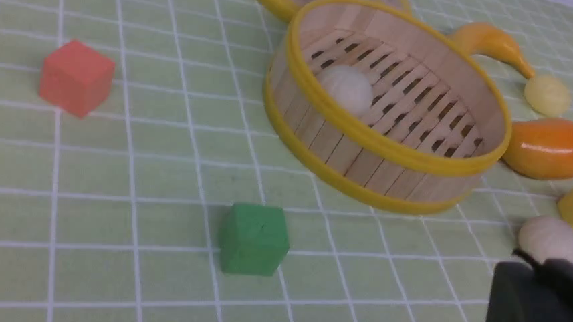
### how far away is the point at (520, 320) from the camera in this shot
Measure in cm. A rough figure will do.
approx. 9 cm

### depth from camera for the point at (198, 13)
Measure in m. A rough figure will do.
approx. 0.59 m

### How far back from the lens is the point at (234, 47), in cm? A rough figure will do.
approx. 57 cm

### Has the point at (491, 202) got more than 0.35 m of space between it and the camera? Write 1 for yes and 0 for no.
1

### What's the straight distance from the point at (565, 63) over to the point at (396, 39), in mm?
approx. 390 mm

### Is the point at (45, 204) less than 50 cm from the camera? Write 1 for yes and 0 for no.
1

